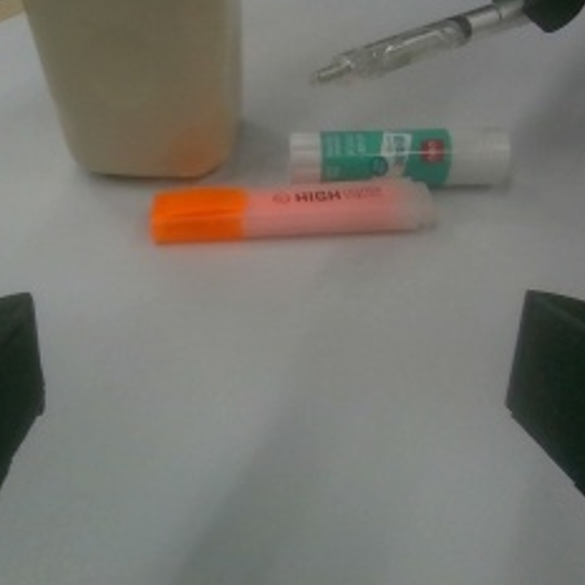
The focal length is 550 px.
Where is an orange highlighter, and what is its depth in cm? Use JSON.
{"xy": [197, 213], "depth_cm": 23.2}
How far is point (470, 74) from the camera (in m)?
0.328
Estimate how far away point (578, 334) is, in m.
0.080
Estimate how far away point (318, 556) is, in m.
0.150
